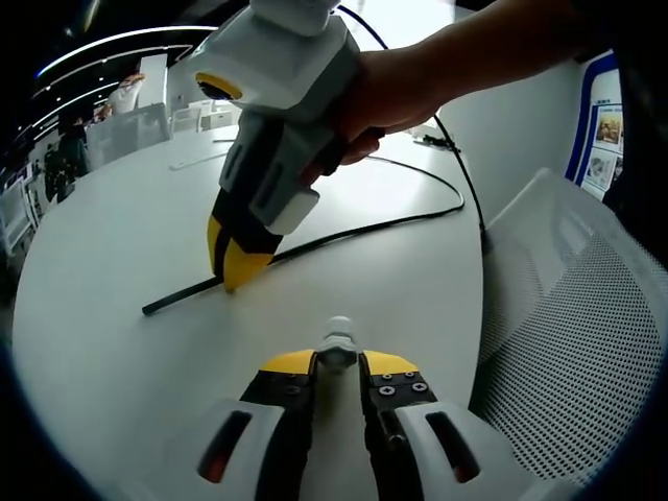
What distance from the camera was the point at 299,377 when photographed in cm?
8.0

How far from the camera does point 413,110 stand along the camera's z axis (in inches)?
4.08

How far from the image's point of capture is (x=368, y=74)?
9.0 centimetres

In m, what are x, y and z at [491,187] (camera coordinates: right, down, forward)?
(1.688, -0.721, 1.914)

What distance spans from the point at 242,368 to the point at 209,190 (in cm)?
28.8

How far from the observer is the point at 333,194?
0.328 metres

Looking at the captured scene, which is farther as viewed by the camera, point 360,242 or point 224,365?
point 360,242

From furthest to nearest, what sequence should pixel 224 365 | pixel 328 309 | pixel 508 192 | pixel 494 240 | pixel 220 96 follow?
pixel 508 192 → pixel 494 240 → pixel 328 309 → pixel 224 365 → pixel 220 96

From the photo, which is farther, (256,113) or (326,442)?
(256,113)

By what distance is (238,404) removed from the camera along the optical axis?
0.055m

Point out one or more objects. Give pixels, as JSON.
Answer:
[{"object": "cable gland", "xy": [338, 338]}]

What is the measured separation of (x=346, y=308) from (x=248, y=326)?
73 millimetres

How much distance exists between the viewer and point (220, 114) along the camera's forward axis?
8.809ft

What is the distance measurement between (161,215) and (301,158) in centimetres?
25.0

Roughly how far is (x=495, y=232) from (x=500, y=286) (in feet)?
0.454

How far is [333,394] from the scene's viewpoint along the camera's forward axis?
11.1cm

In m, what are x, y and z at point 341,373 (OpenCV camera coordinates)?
(0.003, 0.075, 0.123)

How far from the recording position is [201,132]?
2.726 ft
